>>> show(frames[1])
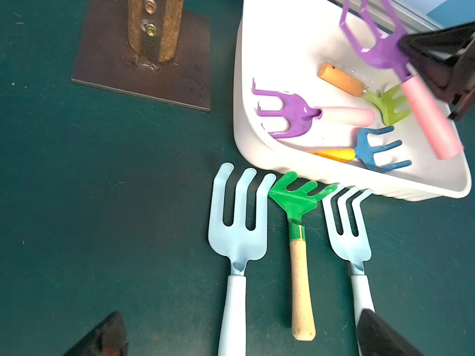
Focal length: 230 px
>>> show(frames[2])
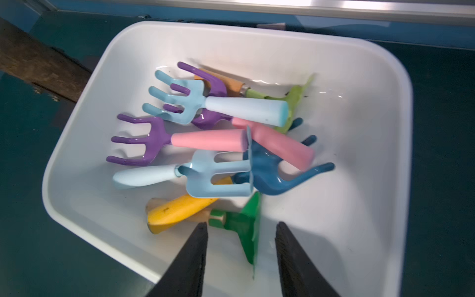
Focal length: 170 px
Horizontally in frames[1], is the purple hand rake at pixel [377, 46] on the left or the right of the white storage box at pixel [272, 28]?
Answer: right
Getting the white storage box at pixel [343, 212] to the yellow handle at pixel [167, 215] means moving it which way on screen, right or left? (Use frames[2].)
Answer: left
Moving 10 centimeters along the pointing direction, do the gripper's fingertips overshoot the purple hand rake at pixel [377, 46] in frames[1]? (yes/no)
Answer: no
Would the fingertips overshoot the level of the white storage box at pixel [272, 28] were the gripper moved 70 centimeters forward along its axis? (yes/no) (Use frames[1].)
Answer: yes
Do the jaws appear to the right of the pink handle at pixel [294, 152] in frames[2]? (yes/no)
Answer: no
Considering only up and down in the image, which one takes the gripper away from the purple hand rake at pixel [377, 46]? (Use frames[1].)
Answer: down
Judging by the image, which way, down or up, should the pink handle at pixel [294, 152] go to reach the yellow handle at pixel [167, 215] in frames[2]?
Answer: down
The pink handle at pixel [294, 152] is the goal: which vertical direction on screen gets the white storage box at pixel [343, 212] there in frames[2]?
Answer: up
